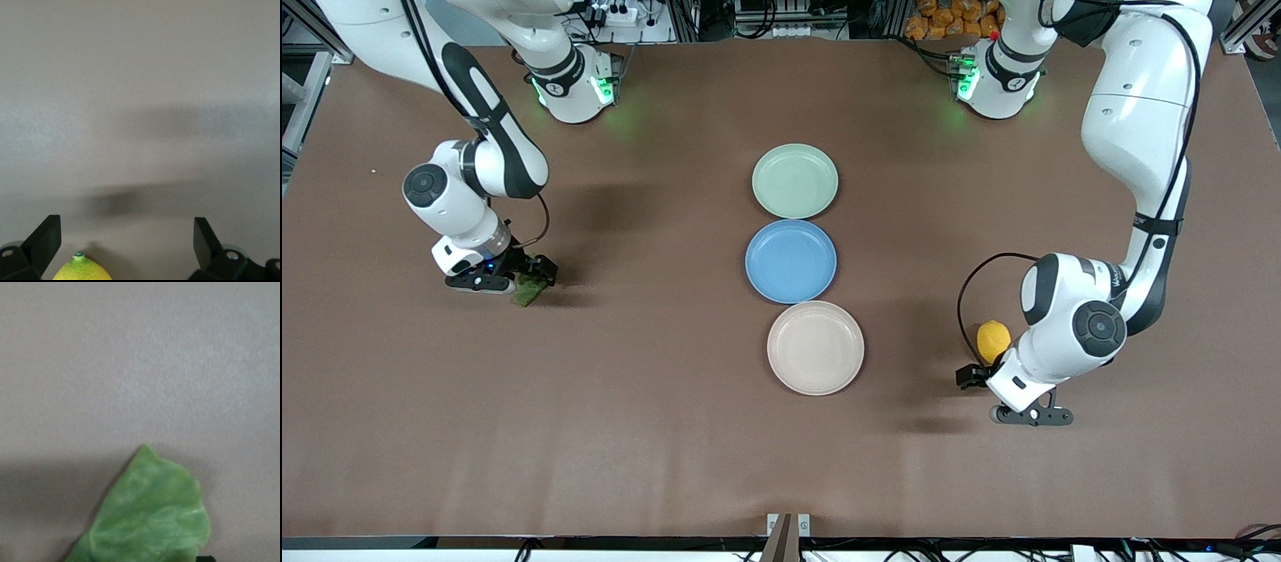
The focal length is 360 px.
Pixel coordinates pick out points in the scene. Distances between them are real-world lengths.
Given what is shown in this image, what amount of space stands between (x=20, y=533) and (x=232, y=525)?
10.1cm

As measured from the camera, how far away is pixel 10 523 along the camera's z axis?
0.16m

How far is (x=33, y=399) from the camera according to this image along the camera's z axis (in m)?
0.17

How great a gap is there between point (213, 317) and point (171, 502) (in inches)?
3.48

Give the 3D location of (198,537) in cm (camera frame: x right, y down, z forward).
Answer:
(2.6, 5.1, 15.7)

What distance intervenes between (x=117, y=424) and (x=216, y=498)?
0.191 feet

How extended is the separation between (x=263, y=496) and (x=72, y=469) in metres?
0.09

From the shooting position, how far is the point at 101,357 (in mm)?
168

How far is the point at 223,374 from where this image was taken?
17.1cm

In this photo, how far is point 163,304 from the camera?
170 mm

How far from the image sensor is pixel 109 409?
16.8 cm

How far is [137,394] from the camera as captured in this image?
0.554 ft

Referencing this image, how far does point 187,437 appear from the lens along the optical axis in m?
0.17

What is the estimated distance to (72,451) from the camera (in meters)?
0.17

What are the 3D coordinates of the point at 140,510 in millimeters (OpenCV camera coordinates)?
(0, 39, 155)

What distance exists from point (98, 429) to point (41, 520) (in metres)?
0.05

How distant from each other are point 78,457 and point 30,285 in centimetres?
8.5

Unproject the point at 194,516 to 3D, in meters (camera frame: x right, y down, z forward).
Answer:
(0.024, 0.042, 0.157)
